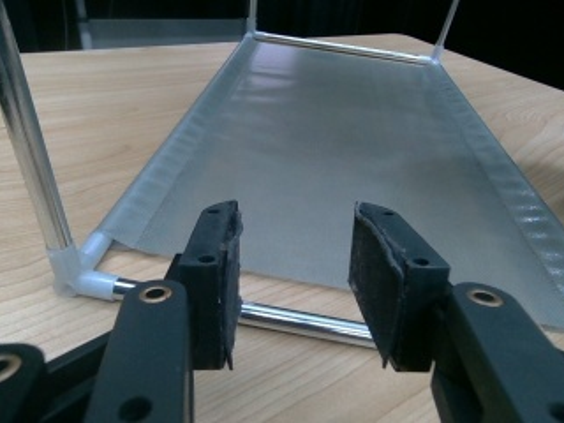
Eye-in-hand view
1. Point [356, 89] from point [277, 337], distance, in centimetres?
33.8cm
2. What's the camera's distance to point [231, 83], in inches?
15.6in
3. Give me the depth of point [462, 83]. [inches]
19.8in
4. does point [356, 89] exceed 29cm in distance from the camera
yes
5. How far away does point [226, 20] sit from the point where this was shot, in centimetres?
176.4cm
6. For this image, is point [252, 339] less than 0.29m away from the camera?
yes
